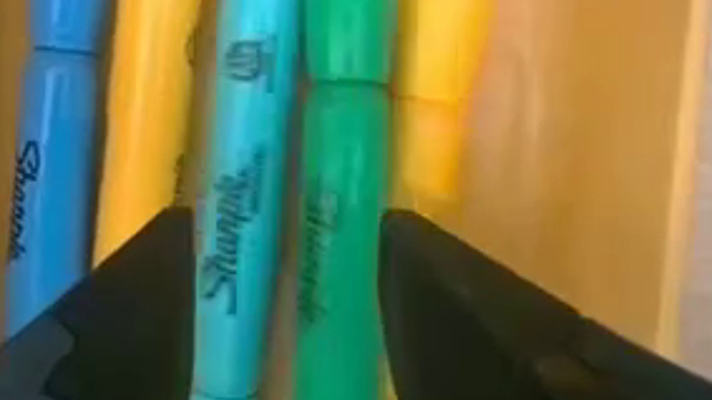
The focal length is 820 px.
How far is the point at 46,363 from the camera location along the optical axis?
61mm

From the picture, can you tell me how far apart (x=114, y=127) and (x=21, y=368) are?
0.109m

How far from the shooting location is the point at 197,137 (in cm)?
17.0

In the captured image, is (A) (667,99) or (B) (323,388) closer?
(A) (667,99)

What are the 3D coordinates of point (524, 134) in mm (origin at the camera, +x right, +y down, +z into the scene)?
(34, -14, 176)

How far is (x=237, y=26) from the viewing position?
0.158 metres

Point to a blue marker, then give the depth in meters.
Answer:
[56, 149], 0.163 meters

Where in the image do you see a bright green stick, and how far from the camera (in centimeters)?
[343, 225], 15.5 centimeters

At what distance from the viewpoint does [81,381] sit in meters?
0.060

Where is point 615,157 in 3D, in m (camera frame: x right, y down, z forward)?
(0.042, -0.008, 0.146)

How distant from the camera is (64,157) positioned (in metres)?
0.163

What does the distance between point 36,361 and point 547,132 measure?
0.131 m

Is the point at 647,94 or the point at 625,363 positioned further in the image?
the point at 647,94

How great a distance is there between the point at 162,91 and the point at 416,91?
0.051 m

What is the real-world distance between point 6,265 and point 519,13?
0.122 m

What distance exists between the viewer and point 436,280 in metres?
0.087

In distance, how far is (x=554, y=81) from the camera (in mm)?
172

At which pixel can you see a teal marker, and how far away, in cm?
[242,197], 16.0 cm

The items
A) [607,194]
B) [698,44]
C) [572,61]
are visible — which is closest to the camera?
[698,44]

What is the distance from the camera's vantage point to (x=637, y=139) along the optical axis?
13.8 cm
